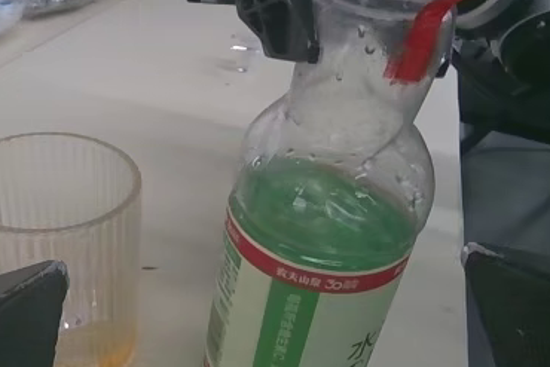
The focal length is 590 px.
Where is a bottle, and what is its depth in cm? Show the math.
Position in the image: (333, 192)
Opposite edges: (244, 149), (432, 200)
Size in pixels = sqrt((432 - 244)^2 + (200 - 149)^2) = 195 px
Real size ≈ 5.9 cm
Depth = focal length * real size / size in pixels = 590 * 5.9 / 195 = 17.9 cm
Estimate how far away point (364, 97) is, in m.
0.158
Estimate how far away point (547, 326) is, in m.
0.077
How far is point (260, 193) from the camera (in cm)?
17.2
